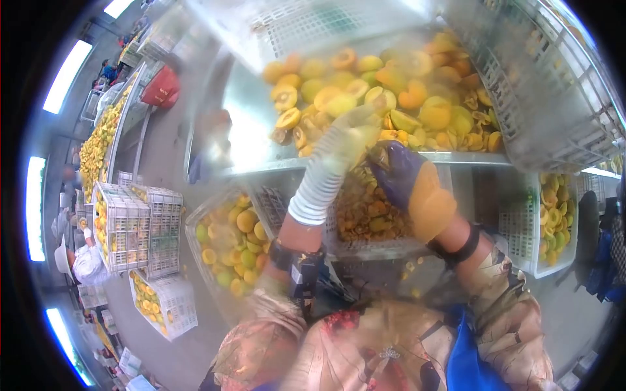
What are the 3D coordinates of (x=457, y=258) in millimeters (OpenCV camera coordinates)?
(184, 83, 243)

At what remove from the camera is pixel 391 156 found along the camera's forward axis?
0.25 metres

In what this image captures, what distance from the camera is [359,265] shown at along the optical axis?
758 millimetres

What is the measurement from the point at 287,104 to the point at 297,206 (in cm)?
26.2

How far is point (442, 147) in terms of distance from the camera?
12.14 inches

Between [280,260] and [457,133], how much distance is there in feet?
1.23

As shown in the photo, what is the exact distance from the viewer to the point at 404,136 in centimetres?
30.8

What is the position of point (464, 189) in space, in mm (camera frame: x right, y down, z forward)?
(577, -56, 730)

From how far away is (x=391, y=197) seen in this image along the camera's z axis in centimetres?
25.9

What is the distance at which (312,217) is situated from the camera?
0.25 m

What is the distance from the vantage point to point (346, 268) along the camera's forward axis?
75.3 centimetres

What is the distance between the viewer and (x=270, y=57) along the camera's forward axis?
428 mm

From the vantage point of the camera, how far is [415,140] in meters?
0.30

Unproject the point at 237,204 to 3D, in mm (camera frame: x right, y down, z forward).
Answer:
(-312, 7, 614)

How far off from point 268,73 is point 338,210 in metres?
0.51
